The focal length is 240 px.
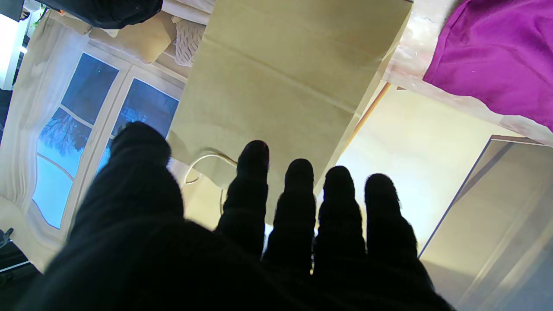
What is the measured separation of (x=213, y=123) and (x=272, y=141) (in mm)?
83

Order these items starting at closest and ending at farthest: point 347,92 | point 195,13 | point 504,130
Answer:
point 347,92
point 504,130
point 195,13

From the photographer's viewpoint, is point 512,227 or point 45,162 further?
point 45,162

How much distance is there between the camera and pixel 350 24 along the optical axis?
0.232 m

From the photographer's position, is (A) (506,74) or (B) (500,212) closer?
(A) (506,74)

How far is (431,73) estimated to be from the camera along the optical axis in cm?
36.8

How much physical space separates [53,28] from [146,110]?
0.477 meters

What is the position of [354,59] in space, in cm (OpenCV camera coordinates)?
(7.5, -9.1, 23.2)

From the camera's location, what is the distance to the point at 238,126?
0.922 feet

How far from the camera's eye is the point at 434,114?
1.901ft

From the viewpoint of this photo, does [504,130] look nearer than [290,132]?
No

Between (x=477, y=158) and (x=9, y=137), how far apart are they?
144.1 cm

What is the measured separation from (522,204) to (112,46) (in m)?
1.230

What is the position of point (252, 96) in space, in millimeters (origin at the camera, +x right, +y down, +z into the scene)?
(-30, -65, 273)

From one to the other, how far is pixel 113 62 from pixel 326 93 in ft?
2.711

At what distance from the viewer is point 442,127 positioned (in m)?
0.577

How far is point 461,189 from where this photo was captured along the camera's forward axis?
0.572 metres

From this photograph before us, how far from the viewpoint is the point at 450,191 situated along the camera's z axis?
1.901 ft

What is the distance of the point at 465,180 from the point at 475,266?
0.209 meters

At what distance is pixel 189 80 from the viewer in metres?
0.306

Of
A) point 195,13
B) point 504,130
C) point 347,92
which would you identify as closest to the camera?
point 347,92

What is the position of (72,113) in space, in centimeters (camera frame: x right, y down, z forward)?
(-68.7, -13.0, 77.8)

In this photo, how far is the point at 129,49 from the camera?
76.1 cm
